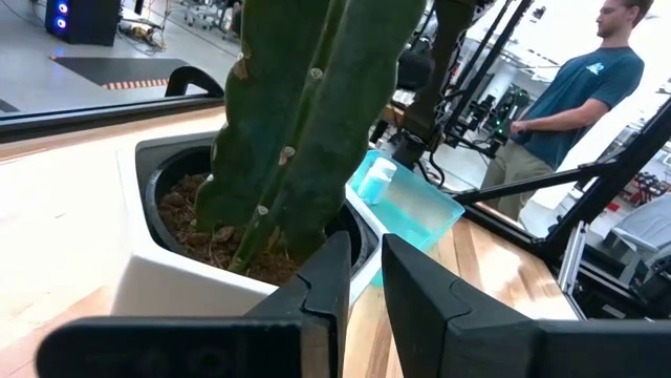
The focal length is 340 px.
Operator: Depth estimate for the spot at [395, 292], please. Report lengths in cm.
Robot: 8.6 centimetres
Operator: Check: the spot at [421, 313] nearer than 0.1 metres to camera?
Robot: Yes
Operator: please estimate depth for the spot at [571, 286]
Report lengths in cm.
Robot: 63.0 centimetres
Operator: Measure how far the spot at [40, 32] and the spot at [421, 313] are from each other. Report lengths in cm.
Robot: 397.6 centimetres
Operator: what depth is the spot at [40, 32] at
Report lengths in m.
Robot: 2.825 metres
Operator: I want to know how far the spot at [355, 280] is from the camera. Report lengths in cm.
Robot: 16.2 centimetres
